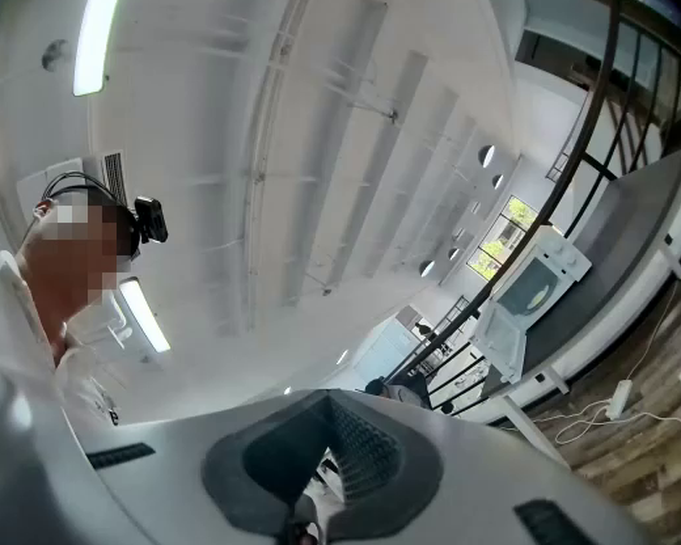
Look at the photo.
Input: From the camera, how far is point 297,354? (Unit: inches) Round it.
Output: The camera is 161in from point 297,354.
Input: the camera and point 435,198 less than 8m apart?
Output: Yes
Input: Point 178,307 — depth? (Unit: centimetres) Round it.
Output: It's 252cm away.
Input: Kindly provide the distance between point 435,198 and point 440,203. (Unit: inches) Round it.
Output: It's about 19in.
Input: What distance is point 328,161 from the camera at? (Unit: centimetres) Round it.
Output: Somewhere near 304cm.
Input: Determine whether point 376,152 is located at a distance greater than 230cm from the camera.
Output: Yes
